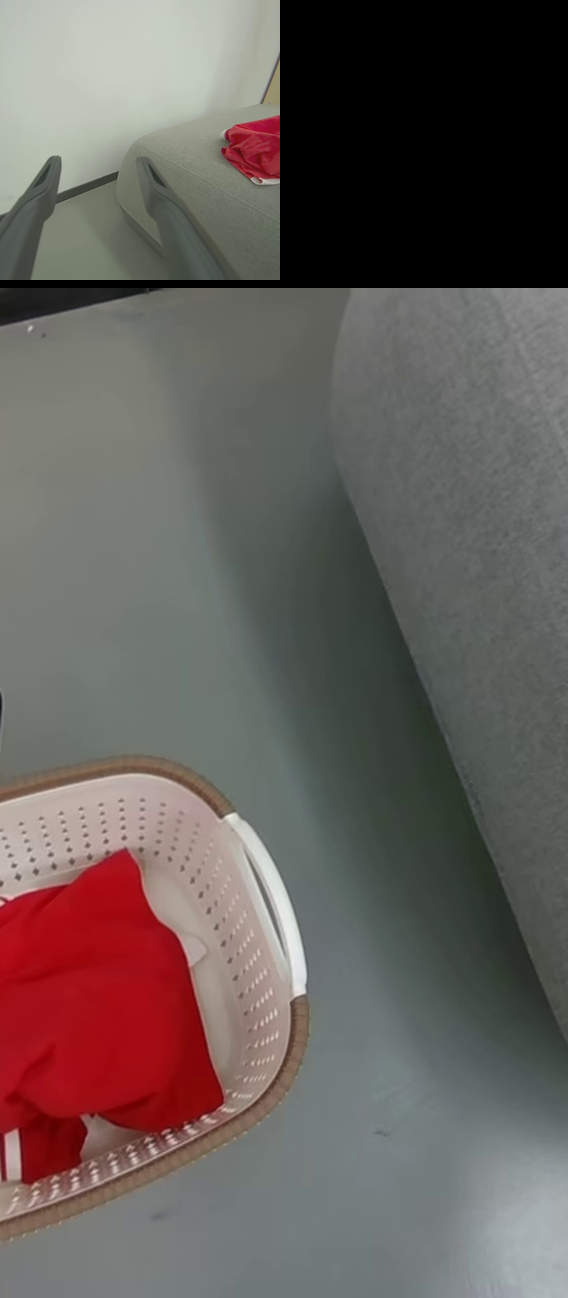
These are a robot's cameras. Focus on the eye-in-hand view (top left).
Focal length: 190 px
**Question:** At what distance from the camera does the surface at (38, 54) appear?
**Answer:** 47.0cm

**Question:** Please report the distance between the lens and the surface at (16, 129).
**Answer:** 50.7cm

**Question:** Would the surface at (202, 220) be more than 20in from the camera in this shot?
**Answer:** no

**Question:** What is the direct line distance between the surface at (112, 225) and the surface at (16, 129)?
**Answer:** 46.0cm

